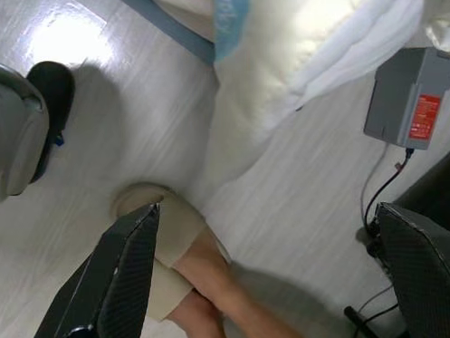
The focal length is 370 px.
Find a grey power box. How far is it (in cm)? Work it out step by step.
Location: (409, 94)
Edges: (374, 82), (440, 106)
Size in pixels = sqrt((440 - 374)^2 + (106 - 82)^2) = 70 px
Real size ≈ 12.8 cm
Distance = focal length * real size / size in pixels = 370 * 12.8 / 70 = 67.7 cm
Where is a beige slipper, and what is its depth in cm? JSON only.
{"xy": [177, 245], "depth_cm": 62.1}
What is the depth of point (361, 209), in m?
0.800
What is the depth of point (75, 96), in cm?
57.6
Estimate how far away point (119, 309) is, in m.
0.075
